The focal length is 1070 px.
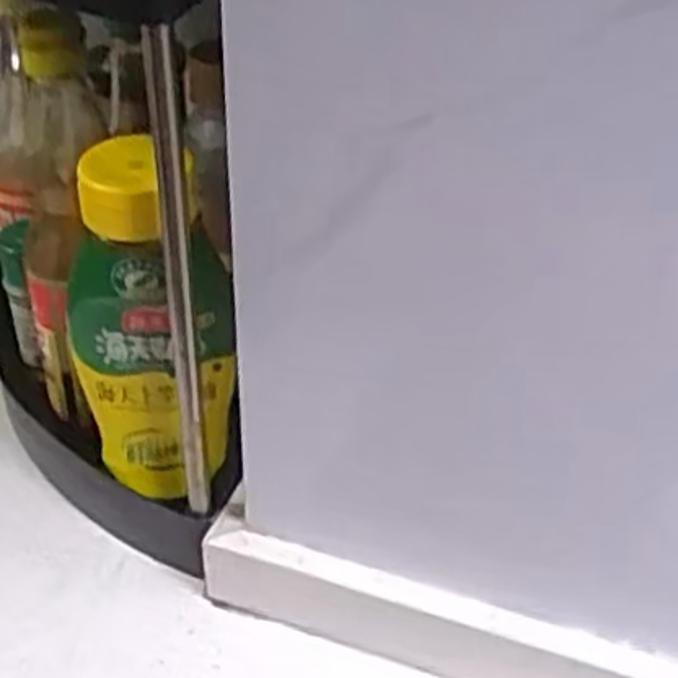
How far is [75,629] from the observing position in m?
0.545

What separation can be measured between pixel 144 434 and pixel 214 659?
0.119m

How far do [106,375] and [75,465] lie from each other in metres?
0.082

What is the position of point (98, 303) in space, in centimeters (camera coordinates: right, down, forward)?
(-11.2, -1.6, 49.5)

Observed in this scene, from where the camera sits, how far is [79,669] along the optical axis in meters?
0.529

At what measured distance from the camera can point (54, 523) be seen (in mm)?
593

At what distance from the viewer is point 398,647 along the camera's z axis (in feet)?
1.726

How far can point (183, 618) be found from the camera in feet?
1.774

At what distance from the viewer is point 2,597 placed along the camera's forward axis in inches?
22.35

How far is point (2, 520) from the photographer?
603mm

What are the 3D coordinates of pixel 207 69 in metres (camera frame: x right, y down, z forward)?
(-0.063, -0.128, 0.516)

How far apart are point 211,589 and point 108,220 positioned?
20.1cm

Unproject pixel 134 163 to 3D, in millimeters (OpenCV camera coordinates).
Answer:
(-90, -77, 471)

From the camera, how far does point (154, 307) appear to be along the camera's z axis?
49.0cm

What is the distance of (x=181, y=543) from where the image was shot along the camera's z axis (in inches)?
21.69
